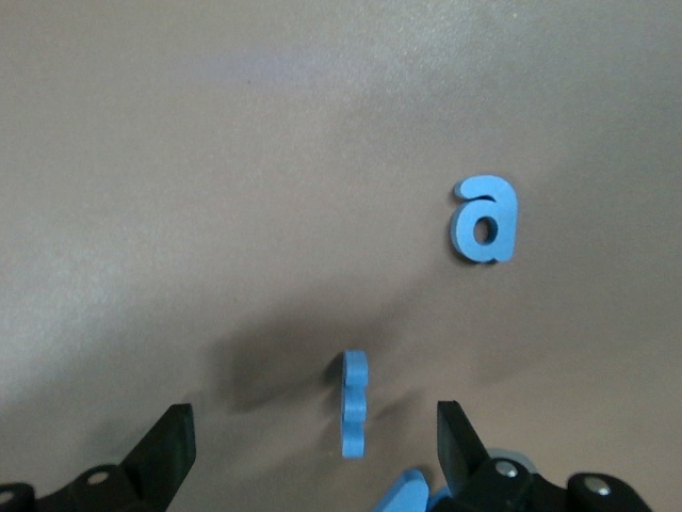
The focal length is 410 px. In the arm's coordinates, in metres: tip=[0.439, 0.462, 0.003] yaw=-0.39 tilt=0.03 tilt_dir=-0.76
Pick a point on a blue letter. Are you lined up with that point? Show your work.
Blue letter: at (488, 194)
Where the gripper would land: (316, 398)
Error right in the image: about 0.068 m
Error up in the image: about 0.082 m
Image right, in the arm's axes = (cos(yaw), sin(yaw)) = (cos(-0.39), sin(-0.39)) = (0.925, -0.380)
Image up, in the arm's axes = (-sin(yaw), cos(yaw)) = (0.380, 0.925)
Move = error right * image right + error up * image up = 0.068 * (0.925, -0.380) + 0.082 * (0.380, 0.925) = (0.094, 0.050) m
Goal = tip + move = (0.439, 0.462) + (0.094, 0.050) = (0.533, 0.512) m
Length of the move = sqrt(0.094^2 + 0.050^2) = 0.106 m
Lined up (within 0.02 m)? 0.106 >= 0.02, so no
